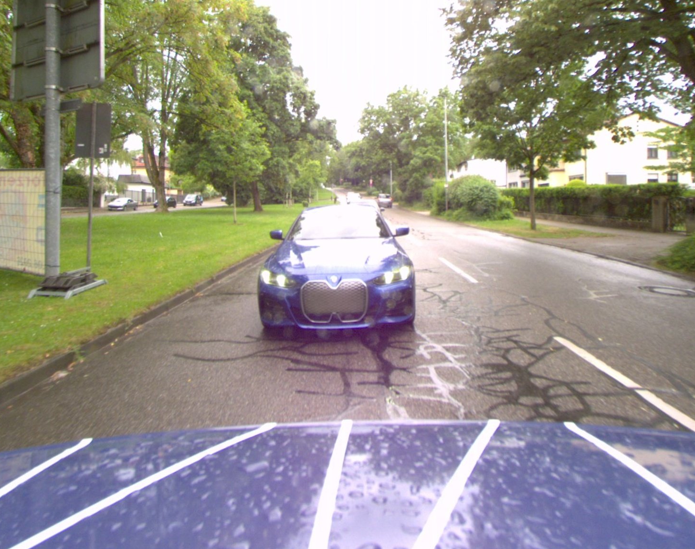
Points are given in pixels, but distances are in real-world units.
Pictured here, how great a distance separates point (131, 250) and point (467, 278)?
8.58m

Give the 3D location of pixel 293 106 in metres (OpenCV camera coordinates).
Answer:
(-4.38, -13.78, 33.92)

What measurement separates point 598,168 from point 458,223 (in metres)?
25.2

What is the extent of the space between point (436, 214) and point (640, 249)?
67.0 ft

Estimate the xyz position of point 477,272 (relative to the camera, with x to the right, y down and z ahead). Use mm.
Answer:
(2845, -87, 9575)

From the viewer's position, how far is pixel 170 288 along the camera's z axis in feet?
25.6

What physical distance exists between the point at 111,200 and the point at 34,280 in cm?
5158

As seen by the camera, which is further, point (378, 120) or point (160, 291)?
point (378, 120)

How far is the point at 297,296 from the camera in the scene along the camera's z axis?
4.60 meters

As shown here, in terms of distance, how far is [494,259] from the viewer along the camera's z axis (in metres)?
11.3

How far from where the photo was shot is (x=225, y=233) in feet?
56.6

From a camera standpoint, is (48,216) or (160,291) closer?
(48,216)

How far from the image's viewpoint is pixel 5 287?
7.22 m

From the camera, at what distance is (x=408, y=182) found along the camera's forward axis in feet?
141

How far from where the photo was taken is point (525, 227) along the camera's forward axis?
20.7 m

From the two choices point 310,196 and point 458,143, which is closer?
point 458,143

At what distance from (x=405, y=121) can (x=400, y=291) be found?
146 feet

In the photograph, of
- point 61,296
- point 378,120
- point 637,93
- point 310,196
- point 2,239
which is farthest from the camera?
point 310,196

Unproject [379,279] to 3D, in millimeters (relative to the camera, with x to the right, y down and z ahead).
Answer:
(354, 32, 4761)

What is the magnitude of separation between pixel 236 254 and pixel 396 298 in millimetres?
7625

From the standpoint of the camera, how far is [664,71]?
480 inches

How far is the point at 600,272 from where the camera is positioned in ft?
32.2

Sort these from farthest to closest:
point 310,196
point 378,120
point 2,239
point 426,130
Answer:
1. point 310,196
2. point 378,120
3. point 426,130
4. point 2,239
